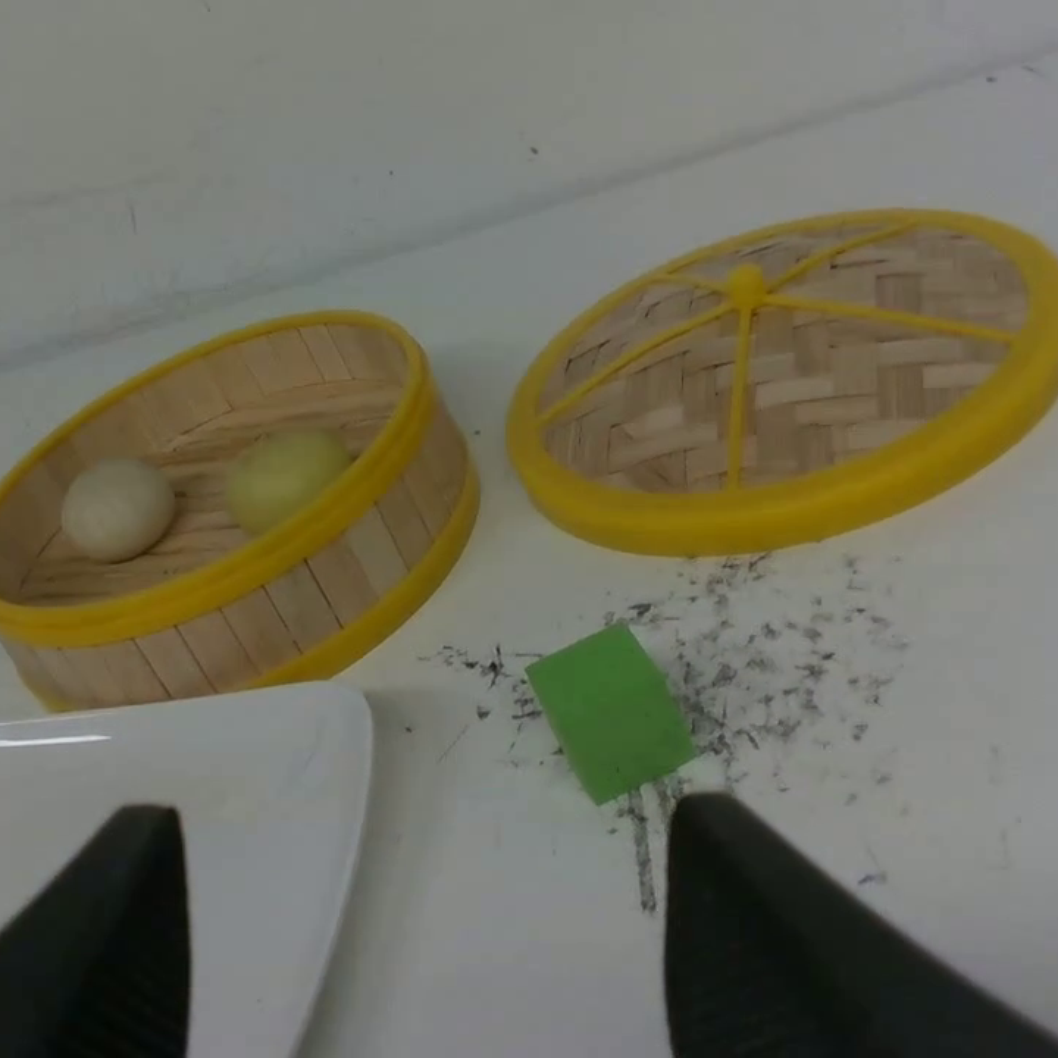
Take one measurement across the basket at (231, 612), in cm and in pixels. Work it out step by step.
Actual size ≈ 20.2 cm
Edge pixels: (2, 642), (450, 417)
Size in pixels = √((450 − 2)² + (642 − 417)²) = 501 px
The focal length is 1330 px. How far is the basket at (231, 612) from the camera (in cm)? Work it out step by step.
Distance = focal length × actual size ÷ size in pixels = 1330 × 20.2 ÷ 501 = 53.6 cm
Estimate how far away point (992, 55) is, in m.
0.698
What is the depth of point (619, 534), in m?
0.499
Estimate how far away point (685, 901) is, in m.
0.110
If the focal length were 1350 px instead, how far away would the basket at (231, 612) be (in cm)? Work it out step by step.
Distance = focal length × actual size ÷ size in pixels = 1350 × 20.2 ÷ 501 = 54.4 cm
